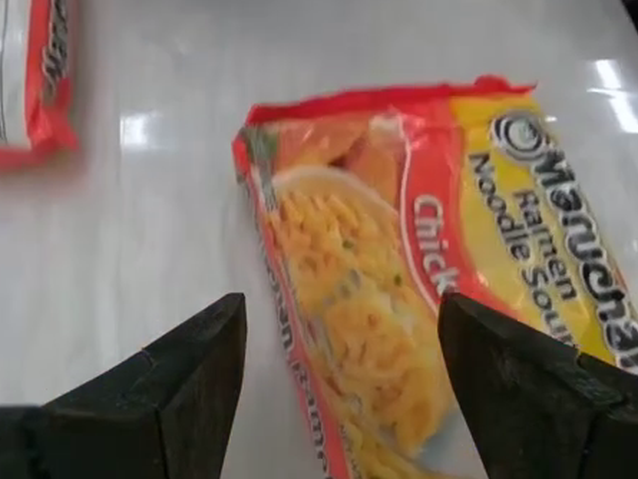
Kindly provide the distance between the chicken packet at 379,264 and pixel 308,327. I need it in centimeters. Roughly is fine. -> It comes to 3 cm.
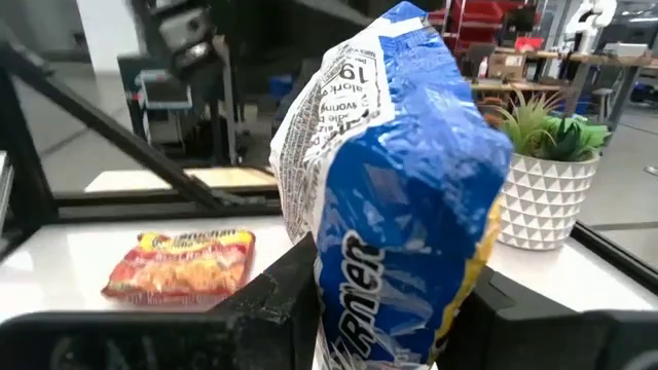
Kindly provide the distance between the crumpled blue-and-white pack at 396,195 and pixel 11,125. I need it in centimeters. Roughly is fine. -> It comes to 50 cm.
